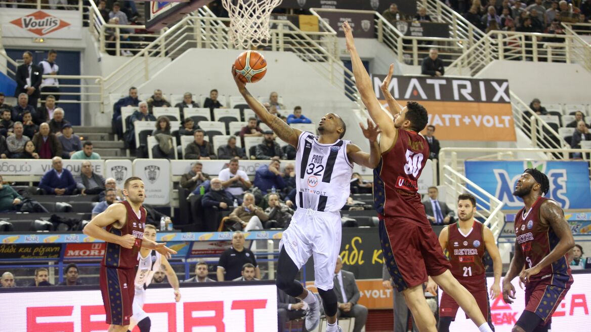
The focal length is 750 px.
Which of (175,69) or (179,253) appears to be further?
(175,69)

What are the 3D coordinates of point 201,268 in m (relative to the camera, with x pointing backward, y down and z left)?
(-11.39, 1.56, 1.43)

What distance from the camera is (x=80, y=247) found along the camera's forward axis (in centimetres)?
1157

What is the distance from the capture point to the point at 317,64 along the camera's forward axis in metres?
22.0

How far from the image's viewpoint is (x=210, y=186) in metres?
14.3

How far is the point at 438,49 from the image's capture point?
24609 millimetres

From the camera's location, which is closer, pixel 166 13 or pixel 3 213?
pixel 166 13

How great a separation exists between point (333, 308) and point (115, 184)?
22.3 ft

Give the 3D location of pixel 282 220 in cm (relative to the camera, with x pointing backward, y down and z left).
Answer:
(-1365, 99, 24)

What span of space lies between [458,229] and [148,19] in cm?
502

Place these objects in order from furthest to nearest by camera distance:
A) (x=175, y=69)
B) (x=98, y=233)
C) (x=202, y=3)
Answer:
(x=175, y=69) > (x=202, y=3) > (x=98, y=233)

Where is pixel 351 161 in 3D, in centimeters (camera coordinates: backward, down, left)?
(-762, -5, -57)

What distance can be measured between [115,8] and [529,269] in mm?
16512

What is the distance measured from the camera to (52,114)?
1698 centimetres

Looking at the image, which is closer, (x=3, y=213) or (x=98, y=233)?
(x=98, y=233)

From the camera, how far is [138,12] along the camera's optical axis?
879 inches

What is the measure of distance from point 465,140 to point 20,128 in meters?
11.0

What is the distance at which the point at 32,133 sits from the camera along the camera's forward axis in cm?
1581

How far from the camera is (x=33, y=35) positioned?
21.3 meters

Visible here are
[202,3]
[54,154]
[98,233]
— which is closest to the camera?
[98,233]

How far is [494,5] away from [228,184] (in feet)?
49.6

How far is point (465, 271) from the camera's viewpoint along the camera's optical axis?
898 cm

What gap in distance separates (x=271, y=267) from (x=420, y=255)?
556 centimetres
